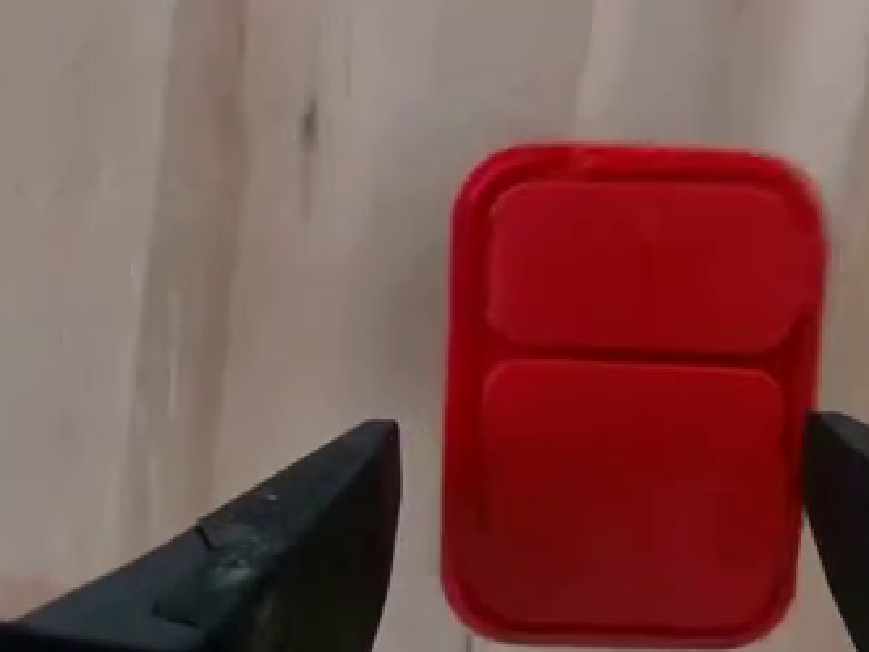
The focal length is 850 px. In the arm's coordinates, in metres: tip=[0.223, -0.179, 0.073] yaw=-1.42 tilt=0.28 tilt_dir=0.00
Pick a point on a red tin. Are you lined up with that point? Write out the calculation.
Red tin: pixel (632, 391)
Spot straight below the gripper: (592, 448)
Error right in the picture ≈ 0.004 m
Error up in the picture ≈ 0.007 m
Picture right, in the arm's axes = (cos(yaw), sin(yaw)) = (cos(-1.42), sin(-1.42)) = (0.150, -0.989)
Picture up, in the arm's axes = (-sin(yaw), cos(yaw)) = (0.989, 0.150)
Move = error right × picture right + error up × picture up = 0.004 × (0.150, -0.989) + 0.007 × (0.989, 0.150) = (0.008, -0.003) m
Target = tip + move = (0.223, -0.179) + (0.008, -0.003) = (0.231, -0.182) m
Length of the move = √(0.008² + (-0.003)²) = 0.009 m
Lined up (within 0.02 m)? 0.009 < 0.02, so yes
